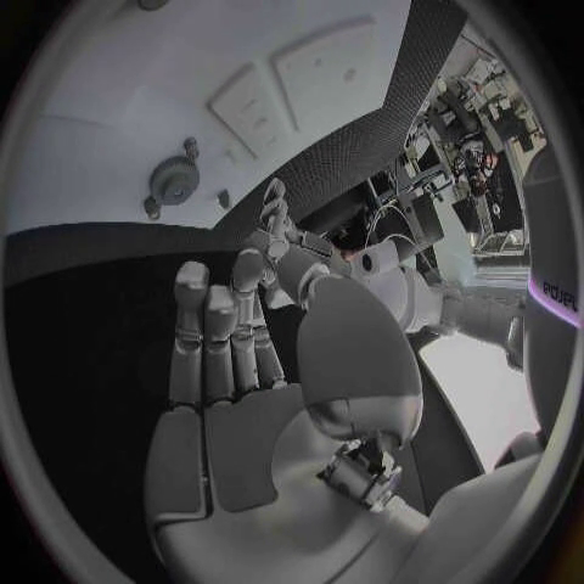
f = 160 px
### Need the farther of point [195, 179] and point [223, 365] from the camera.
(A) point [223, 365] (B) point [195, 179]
B

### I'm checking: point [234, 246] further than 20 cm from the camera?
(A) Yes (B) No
A

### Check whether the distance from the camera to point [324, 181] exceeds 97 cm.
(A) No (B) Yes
A

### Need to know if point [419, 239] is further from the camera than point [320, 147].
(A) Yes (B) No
A

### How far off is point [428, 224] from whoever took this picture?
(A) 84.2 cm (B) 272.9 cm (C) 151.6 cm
A

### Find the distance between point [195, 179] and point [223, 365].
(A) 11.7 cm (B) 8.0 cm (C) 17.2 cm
C

